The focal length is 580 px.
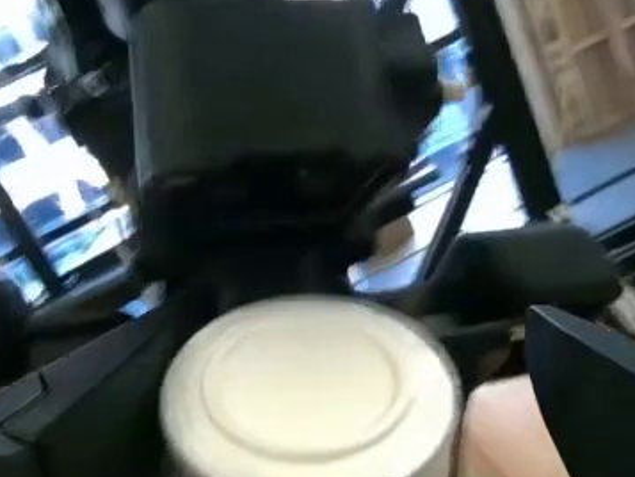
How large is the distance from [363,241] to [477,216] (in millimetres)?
481

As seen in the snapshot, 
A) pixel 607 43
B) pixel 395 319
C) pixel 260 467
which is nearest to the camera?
pixel 260 467

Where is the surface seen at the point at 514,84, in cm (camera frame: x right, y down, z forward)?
(19.3, -15.1, 56.4)

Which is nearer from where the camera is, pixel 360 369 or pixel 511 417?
pixel 360 369

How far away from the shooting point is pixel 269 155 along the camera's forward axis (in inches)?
3.96

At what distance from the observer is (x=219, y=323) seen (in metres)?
0.096

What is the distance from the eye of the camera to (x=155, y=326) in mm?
92

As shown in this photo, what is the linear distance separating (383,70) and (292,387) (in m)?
0.061

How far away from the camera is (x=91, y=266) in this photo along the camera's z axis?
1.106 m

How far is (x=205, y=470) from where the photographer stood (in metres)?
0.074

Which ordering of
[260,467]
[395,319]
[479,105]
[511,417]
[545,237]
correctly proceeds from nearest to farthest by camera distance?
[260,467], [395,319], [545,237], [511,417], [479,105]

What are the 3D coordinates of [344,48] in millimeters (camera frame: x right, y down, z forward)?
(5, -36, 108)

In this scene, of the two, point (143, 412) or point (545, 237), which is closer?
point (143, 412)

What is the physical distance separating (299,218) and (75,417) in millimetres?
77

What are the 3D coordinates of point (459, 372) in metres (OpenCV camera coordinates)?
(0.032, 0.031, 0.133)

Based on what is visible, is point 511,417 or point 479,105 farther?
point 479,105

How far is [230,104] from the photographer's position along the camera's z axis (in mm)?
101

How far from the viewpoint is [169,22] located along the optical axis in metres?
0.104

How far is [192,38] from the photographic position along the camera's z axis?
103mm

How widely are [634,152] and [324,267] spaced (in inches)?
127.91

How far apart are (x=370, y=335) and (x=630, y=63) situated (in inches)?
148.91

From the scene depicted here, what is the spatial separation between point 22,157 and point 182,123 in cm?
333.2

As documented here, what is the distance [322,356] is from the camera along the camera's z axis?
0.089 metres
